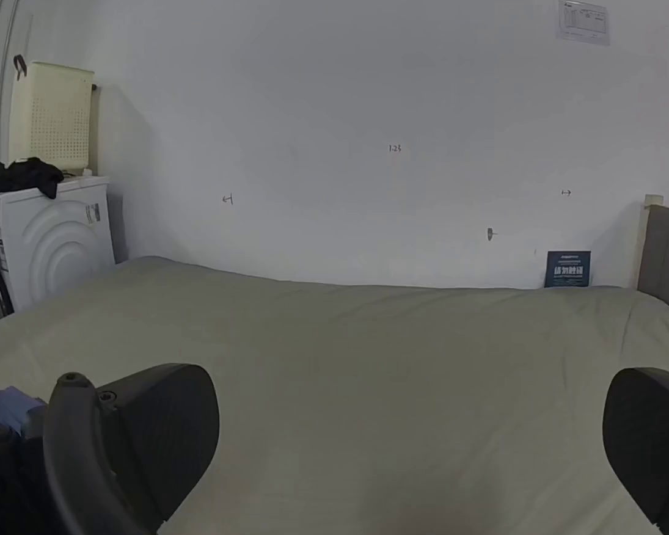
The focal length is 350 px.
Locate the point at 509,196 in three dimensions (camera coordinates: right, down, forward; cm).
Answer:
(57.9, -22.7, 103.2)

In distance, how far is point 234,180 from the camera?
4.164 ft

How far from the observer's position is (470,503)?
1.261 feet

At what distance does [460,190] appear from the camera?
1.069m

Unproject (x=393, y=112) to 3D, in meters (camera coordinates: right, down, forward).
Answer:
(0.180, -0.504, 1.045)

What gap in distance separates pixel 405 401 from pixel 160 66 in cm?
151.0

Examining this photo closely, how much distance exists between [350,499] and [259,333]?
0.511m

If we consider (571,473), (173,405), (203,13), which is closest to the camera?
(173,405)

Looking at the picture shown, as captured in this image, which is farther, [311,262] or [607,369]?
[311,262]

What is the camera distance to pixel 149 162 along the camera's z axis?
4.462 feet

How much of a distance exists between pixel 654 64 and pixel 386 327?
1.330 m

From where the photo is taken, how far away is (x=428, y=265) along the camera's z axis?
3.851 feet

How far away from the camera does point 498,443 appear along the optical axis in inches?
18.71

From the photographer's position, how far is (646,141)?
82.3 centimetres

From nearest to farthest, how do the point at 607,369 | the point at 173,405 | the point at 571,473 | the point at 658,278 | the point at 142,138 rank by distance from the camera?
the point at 173,405, the point at 571,473, the point at 607,369, the point at 658,278, the point at 142,138

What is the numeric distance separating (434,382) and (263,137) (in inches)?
38.80

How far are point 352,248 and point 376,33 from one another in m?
0.750

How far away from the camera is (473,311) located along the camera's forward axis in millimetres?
933

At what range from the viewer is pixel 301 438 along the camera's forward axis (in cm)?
53.7

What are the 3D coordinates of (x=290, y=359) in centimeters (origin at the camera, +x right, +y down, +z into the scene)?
(-10.1, 20.2, 76.0)

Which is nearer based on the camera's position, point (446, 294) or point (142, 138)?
point (446, 294)

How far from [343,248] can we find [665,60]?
143.7 cm

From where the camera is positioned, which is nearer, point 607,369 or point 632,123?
point 607,369
